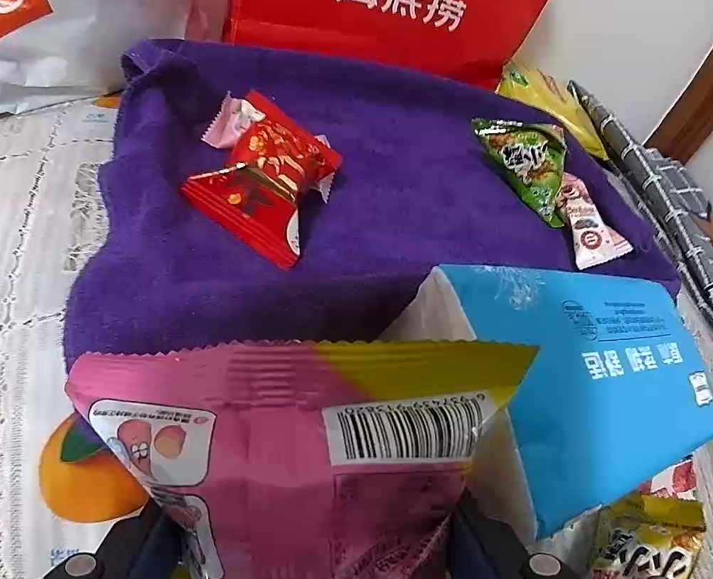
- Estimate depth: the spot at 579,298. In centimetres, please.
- Roughly 14.5 cm.
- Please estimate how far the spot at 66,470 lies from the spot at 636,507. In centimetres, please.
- Best guess: 21.3 cm.
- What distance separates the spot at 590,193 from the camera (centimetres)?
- 31.7 cm or so.
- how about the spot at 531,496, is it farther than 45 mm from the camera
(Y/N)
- Y
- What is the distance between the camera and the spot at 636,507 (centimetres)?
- Approximately 13.4 cm.
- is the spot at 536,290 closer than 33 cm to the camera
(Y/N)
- Y
